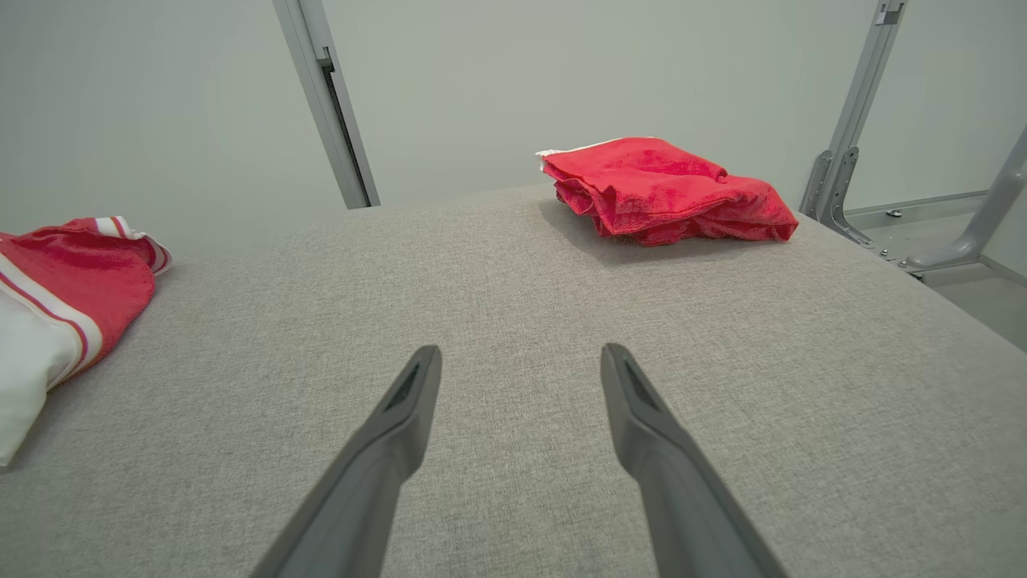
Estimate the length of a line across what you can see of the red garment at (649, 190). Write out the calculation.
True size ≈ 15.4 cm
Edges: (557, 194), (771, 186)
Size in the image = √((771 − 557)² + (194 − 186)²) = 214 px
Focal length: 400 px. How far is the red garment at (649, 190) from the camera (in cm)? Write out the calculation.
Depth = focal length × true size ÷ size in the image = 400 × 15.4 ÷ 214 = 28.8 cm
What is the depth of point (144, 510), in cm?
16.5
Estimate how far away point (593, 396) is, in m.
0.196
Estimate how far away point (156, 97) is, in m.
0.605
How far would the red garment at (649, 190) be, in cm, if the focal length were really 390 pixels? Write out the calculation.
Depth = focal length × true size ÷ size in the image = 390 × 15.4 ÷ 214 = 28.1 cm
